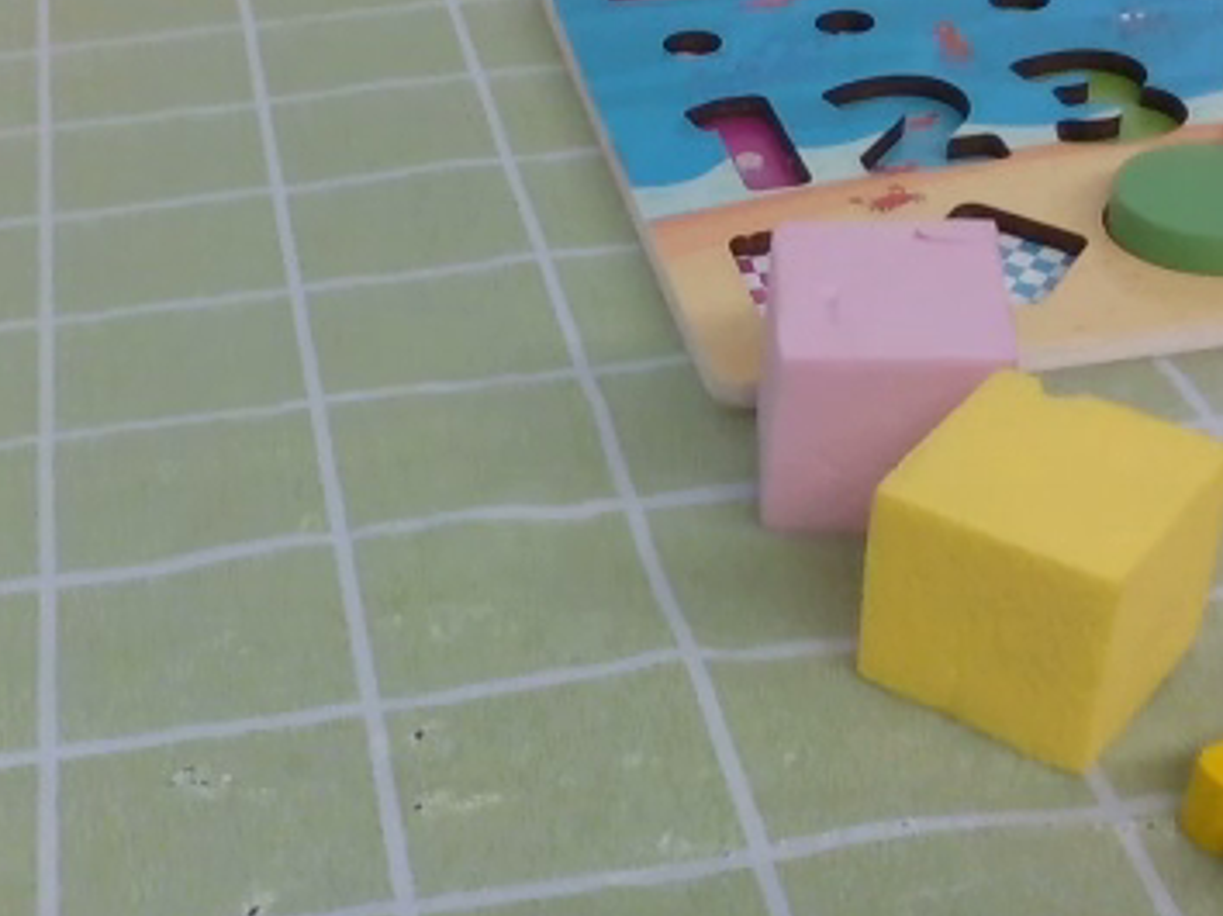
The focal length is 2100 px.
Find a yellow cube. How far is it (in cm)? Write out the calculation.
Pixel: (1051, 527)
Opposite edges: (982, 726), (1091, 398)
Span in the image = √((1091 - 982)² + (726 - 398)²) = 346 px
Real span ≈ 5.0 cm
Distance from the camera = focal length × real span / span in the image = 2100 × 5.0 / 346 = 30.3 cm
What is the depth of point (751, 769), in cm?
30.4
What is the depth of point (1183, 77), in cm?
44.1
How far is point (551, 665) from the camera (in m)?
0.325
